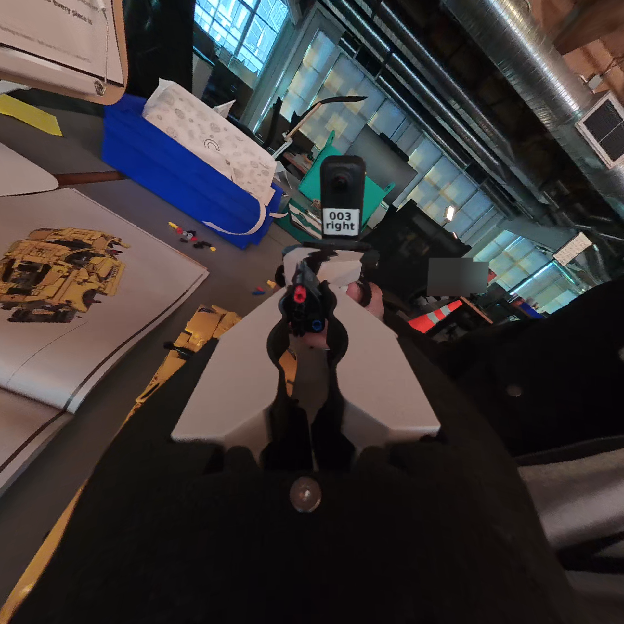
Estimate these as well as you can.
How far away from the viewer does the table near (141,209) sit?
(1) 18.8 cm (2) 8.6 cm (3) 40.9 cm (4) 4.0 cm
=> 3
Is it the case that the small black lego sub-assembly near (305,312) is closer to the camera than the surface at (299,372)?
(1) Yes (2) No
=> 1
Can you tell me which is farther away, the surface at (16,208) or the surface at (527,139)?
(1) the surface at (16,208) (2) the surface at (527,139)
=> 2
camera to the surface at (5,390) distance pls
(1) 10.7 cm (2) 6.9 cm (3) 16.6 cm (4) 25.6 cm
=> 3
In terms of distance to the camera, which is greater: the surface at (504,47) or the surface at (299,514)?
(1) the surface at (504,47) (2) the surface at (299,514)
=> 1
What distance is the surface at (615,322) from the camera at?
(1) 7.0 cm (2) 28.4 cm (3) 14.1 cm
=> 2
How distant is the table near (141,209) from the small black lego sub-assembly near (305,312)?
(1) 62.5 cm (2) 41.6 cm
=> 2
